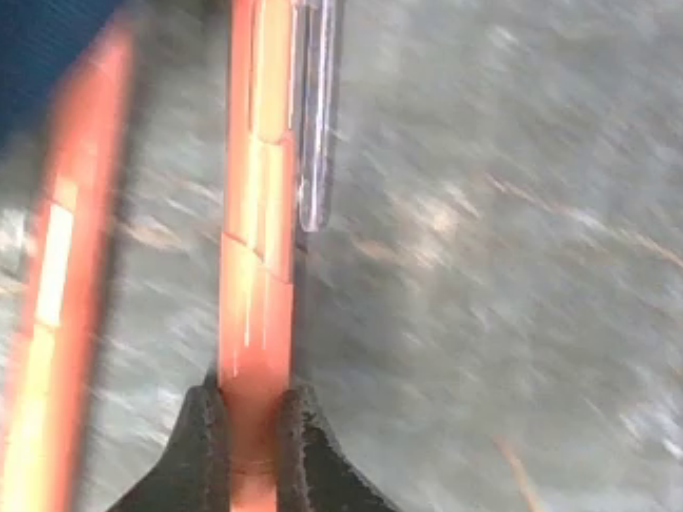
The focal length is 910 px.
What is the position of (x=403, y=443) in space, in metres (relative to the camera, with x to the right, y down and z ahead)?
(0.010, 0.032, 0.156)

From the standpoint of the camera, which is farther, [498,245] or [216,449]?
[498,245]

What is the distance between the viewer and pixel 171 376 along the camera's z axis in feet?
0.494

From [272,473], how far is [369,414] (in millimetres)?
53

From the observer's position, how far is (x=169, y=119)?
14.3cm

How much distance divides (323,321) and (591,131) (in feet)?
0.171

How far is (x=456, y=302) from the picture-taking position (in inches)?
5.97

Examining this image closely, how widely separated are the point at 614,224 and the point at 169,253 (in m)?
0.072

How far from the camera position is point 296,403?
0.131m

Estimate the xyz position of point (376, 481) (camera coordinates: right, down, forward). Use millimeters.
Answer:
(6, 39, 157)

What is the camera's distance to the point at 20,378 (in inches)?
5.83

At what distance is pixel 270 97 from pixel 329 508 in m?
0.069

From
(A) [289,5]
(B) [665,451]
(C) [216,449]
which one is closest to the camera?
(C) [216,449]

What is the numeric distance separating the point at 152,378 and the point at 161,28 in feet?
0.186

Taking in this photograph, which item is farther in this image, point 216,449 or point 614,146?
point 614,146

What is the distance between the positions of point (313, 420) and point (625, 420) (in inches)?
2.43

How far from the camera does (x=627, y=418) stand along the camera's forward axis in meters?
0.157

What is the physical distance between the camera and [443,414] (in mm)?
155

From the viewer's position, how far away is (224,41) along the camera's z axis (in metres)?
0.141

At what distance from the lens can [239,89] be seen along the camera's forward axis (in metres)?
0.140

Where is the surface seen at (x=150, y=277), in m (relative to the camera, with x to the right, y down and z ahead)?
(-0.031, 0.004, 0.147)

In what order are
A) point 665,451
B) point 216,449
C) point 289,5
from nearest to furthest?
point 216,449 < point 289,5 < point 665,451
